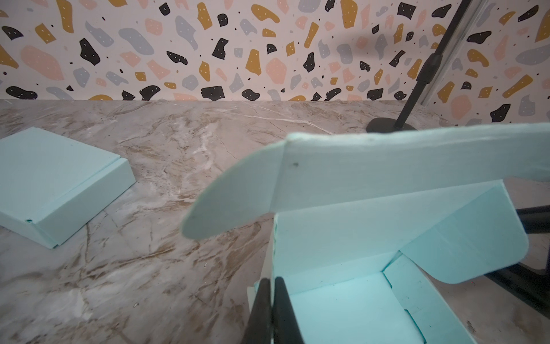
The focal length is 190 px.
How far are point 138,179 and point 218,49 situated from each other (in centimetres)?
34.1

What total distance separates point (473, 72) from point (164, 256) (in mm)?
820

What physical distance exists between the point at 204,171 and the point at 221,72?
0.992 ft

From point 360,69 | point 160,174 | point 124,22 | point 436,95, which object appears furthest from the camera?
point 436,95

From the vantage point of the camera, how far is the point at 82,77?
0.427m

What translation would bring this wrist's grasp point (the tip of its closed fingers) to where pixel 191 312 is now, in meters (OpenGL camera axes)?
(-0.071, -0.060, -0.080)

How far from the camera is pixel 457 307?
0.198 metres

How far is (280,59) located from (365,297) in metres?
0.507

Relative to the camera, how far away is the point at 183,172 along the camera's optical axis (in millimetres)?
297

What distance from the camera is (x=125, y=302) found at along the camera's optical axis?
0.175 m

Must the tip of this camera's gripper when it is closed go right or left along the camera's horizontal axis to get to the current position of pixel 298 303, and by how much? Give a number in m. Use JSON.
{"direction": "right", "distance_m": 0.027}

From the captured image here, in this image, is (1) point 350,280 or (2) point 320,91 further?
(2) point 320,91

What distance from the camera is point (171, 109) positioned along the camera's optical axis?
17.01 inches

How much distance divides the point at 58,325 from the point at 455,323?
32.7cm

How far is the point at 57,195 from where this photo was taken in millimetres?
198

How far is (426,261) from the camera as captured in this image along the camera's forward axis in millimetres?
160

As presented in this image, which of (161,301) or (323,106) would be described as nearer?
(161,301)

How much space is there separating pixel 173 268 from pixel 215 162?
163 mm

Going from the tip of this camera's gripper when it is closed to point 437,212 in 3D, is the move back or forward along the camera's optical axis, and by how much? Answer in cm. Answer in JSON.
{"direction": "forward", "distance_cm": 3.6}

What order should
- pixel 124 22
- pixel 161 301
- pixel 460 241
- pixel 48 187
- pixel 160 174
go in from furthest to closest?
1. pixel 124 22
2. pixel 160 174
3. pixel 48 187
4. pixel 161 301
5. pixel 460 241

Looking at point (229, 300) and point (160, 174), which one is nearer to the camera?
point (229, 300)

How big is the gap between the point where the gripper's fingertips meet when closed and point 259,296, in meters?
0.016

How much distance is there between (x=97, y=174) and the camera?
0.733 ft

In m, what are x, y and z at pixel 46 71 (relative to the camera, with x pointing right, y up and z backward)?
(-0.471, 0.216, -0.406)

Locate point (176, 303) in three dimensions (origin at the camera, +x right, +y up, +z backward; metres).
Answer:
(-0.087, -0.105, -0.178)

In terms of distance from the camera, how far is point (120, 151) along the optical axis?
0.318m

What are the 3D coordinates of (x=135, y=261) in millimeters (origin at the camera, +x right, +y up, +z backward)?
(-141, -78, -200)
